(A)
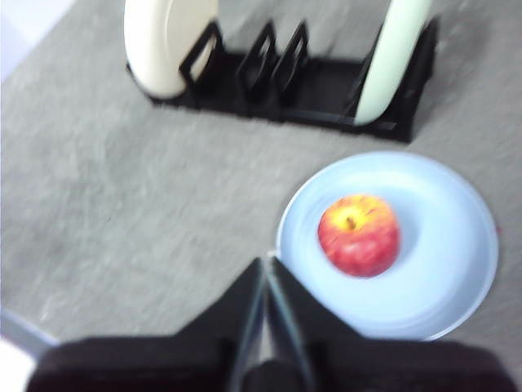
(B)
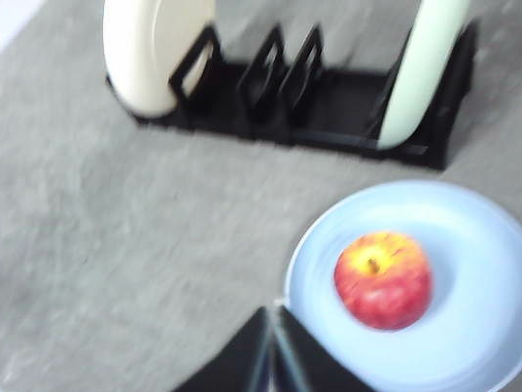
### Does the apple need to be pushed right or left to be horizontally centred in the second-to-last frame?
left

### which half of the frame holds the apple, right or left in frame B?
right

